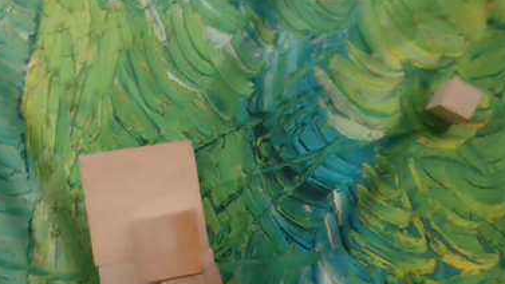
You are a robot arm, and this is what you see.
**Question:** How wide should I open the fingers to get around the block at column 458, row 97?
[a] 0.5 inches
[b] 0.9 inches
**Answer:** b

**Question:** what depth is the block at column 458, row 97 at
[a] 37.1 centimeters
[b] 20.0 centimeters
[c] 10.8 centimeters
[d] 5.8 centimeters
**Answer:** a

